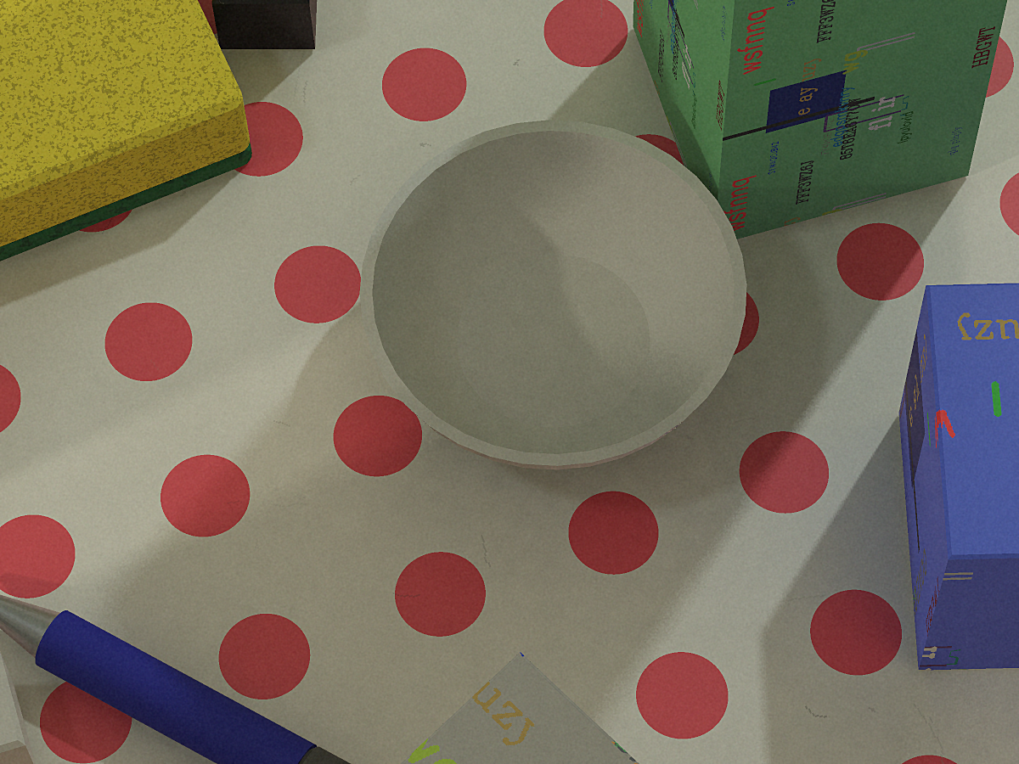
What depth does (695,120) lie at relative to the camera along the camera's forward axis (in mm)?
833

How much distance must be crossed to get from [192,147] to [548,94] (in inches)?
3.70

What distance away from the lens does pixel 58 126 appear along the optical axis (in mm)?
837

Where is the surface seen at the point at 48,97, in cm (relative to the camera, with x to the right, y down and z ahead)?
(-11.3, -7.0, 84.1)

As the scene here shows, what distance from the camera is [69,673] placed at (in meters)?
0.80

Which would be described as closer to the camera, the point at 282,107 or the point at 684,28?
the point at 684,28

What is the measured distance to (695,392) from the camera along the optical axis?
804 millimetres

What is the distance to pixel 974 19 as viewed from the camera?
2.593 ft

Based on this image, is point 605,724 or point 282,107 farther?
point 282,107

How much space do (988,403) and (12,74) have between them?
25.7cm

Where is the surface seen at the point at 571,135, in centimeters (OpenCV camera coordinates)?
(1.5, -6.0, 83.5)

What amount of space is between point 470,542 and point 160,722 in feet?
0.29

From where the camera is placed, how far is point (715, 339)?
820 millimetres

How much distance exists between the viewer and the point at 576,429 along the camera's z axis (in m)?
0.83

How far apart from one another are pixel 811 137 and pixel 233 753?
7.90 inches

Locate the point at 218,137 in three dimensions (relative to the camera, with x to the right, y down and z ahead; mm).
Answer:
(-72, -61, 849)

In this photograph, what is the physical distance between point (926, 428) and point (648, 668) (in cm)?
9.0

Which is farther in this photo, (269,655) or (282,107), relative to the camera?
(282,107)

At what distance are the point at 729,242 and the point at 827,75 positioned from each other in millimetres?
51

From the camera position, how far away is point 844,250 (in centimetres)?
85.5

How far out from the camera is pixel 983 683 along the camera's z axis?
2.644ft
